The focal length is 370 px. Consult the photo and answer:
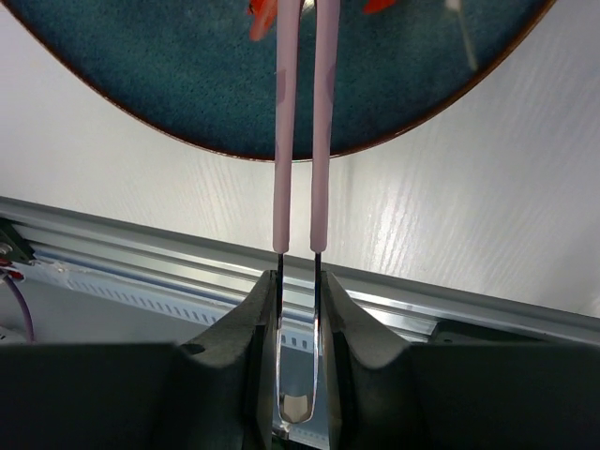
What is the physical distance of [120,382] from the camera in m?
0.031

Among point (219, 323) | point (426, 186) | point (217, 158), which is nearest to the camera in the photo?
point (219, 323)

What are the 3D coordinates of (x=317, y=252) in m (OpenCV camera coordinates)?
(0.005, 0.009, 0.146)

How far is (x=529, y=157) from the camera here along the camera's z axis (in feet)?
0.541

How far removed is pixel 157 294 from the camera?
382 millimetres

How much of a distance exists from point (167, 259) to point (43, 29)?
20.9 centimetres

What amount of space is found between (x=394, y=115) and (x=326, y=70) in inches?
1.30

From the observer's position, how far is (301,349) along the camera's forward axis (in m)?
0.381

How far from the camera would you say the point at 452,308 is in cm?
26.1

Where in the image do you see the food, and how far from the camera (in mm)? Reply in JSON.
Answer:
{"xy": [262, 17], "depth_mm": 141}

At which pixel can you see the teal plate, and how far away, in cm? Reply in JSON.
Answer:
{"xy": [187, 84], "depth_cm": 16.4}

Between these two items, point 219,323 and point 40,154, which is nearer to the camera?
point 219,323

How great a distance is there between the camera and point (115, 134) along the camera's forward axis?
0.749 feet

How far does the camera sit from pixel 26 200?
32.0cm

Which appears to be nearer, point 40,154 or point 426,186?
point 426,186

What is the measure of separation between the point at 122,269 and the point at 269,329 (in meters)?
0.331

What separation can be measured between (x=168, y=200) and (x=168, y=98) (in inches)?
4.29

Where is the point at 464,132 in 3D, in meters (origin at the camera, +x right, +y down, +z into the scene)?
(0.073, -0.044, 0.165)

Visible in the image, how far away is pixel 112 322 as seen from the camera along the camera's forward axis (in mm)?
497
